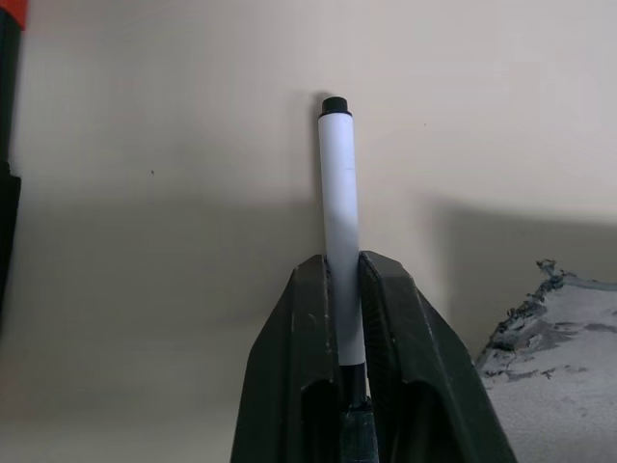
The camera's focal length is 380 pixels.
[request] So how far away from us is pixel (206, 179) in this picture (millimetres)?
[reply] 104 mm
[request] depth from camera for the white marker
In millimetres, please.
[reply] 101 mm
[request] Give the 3D distance separating pixel (365, 392) and pixel (296, 218). In millimetres, please.
[reply] 48 mm
